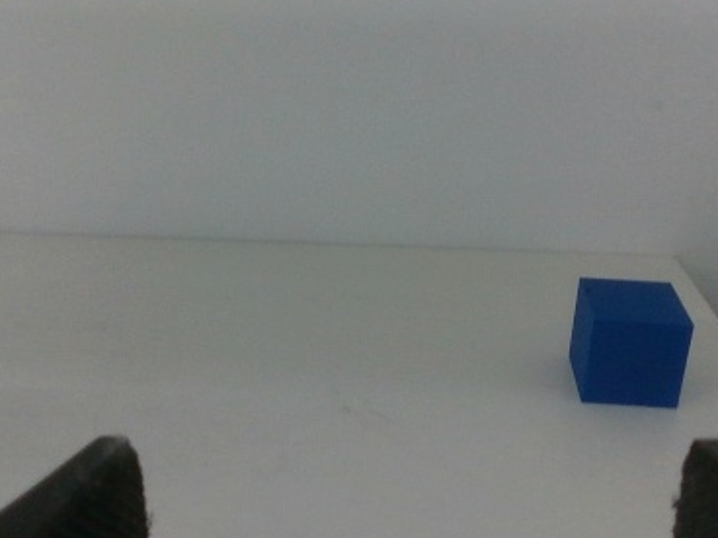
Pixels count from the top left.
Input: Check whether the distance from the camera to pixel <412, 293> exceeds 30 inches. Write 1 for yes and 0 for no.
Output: 0
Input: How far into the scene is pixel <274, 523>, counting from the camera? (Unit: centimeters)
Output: I'd estimate 38.6 centimeters.
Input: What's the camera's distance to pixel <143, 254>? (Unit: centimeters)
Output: About 64.8 centimeters.
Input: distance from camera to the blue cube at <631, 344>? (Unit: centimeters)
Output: The depth is 46.8 centimeters.
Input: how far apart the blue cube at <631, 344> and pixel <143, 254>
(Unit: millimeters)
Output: Looks like 356 millimeters.
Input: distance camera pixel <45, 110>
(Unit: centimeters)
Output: Roughly 65.4 centimeters from the viewpoint.
